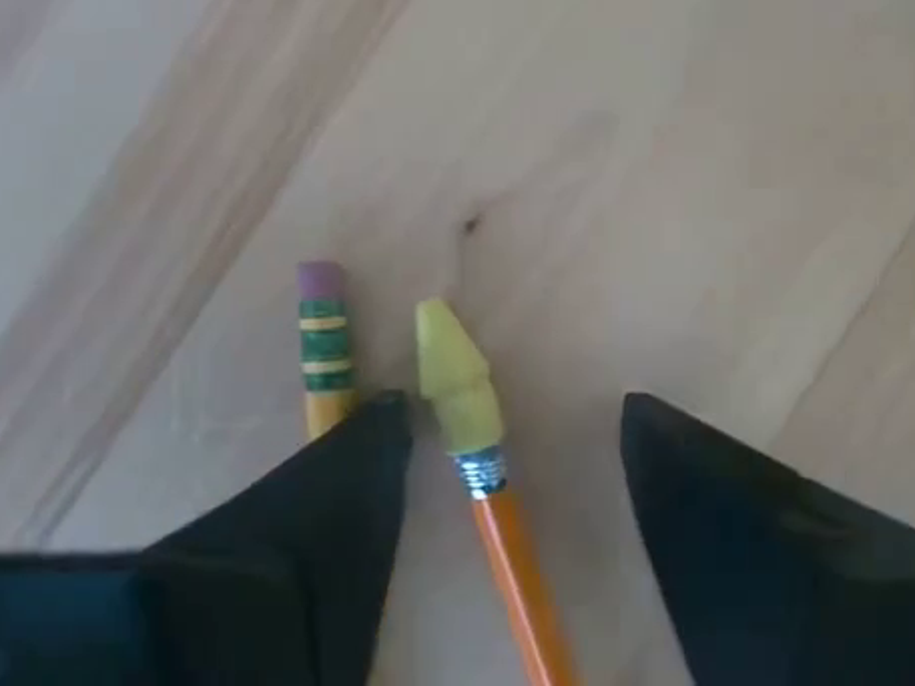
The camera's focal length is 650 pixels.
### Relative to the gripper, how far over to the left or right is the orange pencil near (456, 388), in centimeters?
1.1 cm left

